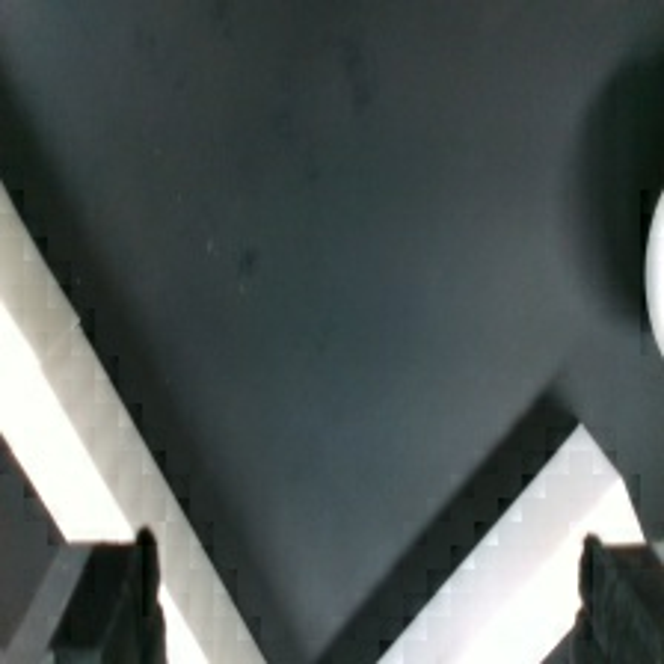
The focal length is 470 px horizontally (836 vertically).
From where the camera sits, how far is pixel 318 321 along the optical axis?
0.640 ft

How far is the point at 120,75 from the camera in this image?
0.578 ft

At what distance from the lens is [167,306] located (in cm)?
19.1

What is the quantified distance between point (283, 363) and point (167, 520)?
0.059m

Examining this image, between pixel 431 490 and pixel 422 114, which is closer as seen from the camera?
pixel 422 114

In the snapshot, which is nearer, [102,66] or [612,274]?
[102,66]

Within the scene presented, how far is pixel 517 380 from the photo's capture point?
0.666ft

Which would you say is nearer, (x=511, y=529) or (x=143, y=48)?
(x=143, y=48)

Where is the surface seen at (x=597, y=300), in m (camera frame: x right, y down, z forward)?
(0.110, -0.006, 0.199)

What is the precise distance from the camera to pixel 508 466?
0.209 meters

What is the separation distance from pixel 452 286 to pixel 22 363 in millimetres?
160

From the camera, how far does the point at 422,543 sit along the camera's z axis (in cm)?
21.4

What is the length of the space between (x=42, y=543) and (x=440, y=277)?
0.184 meters

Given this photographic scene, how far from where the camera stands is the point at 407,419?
20.4cm

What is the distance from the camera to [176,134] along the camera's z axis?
0.181 m

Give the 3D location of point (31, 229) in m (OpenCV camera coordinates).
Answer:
(-0.120, -0.021, 0.184)

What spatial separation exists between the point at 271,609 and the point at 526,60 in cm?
17.0

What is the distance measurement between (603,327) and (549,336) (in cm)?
2.3

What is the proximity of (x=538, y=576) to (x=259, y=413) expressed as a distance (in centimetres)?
11.9

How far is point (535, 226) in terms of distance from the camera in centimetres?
19.3

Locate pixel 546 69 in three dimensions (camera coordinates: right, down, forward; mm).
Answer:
(82, -56, 183)
